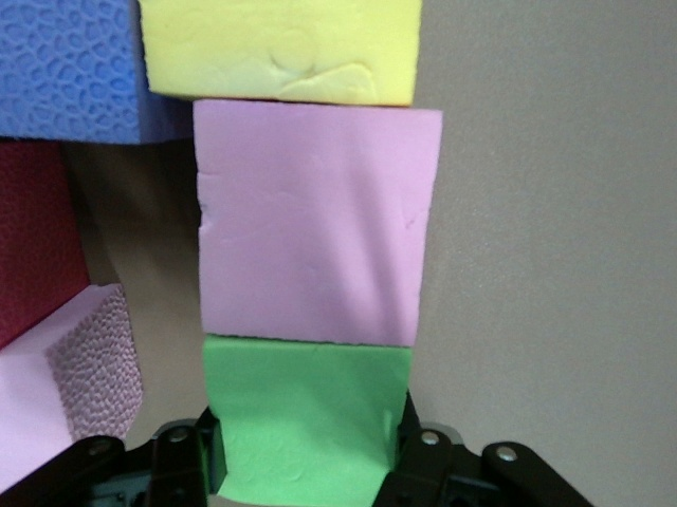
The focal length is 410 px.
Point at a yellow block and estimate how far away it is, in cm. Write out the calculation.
Pixel: (280, 47)
Endpoints: (146, 53), (417, 53)
Span in the image = 417 - 146 = 271 px
Physical span ~ 6.1 cm
Depth = focal length * physical span / span in the image = 410 * 6.1 / 271 = 9.2 cm
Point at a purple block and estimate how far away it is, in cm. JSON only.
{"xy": [315, 222], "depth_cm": 10.1}
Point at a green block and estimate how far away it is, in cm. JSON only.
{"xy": [307, 416], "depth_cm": 11.9}
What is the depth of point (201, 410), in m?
0.193
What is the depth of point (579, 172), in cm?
15.1
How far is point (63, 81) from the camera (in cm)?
9.4
